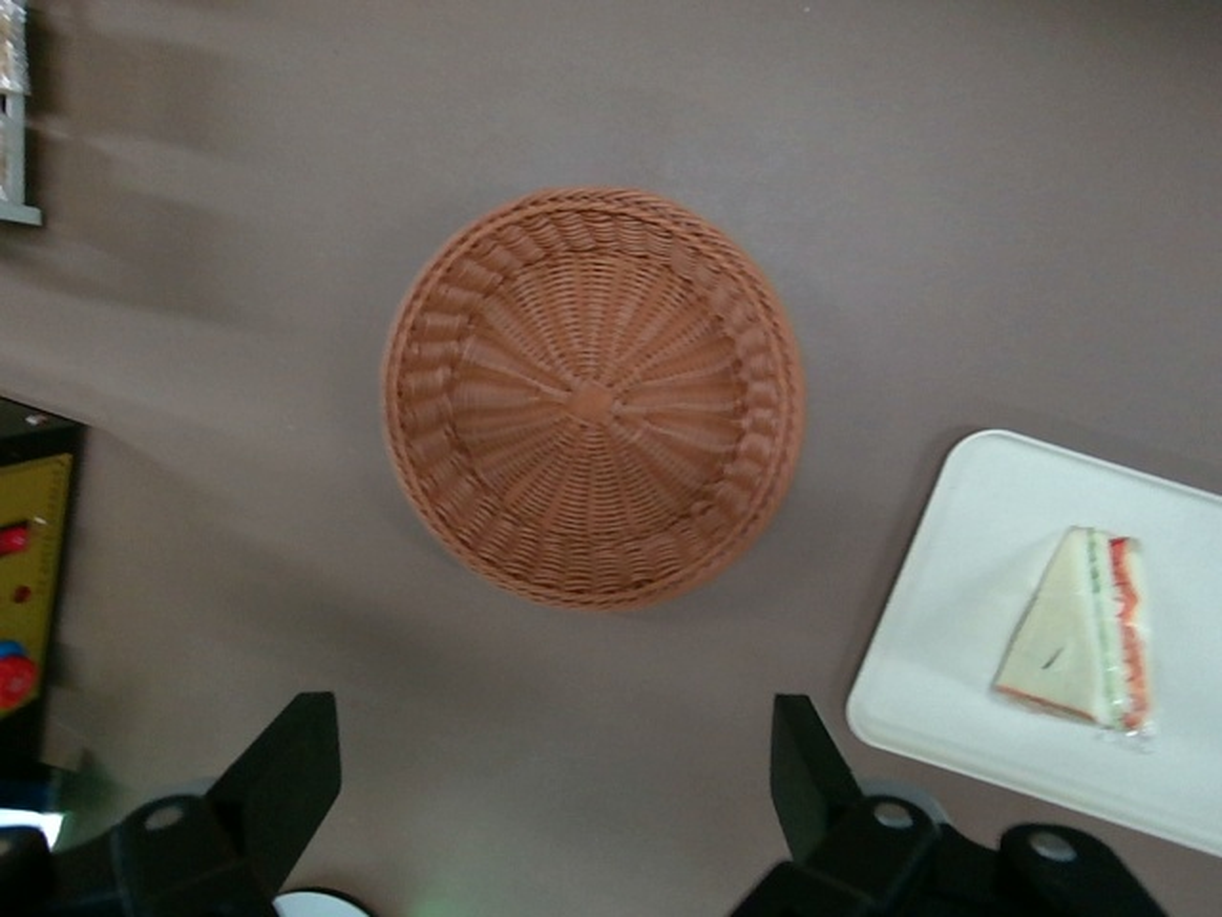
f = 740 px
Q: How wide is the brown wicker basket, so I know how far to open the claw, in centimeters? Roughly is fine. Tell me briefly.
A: The brown wicker basket is roughly 29 cm across.
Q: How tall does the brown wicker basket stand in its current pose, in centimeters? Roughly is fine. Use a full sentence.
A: In this pose, the height of the brown wicker basket is 6 cm.
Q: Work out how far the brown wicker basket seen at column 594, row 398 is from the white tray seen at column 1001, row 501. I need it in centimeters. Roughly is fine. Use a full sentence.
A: The distance of the brown wicker basket seen at column 594, row 398 from the white tray seen at column 1001, row 501 is about 31 cm.
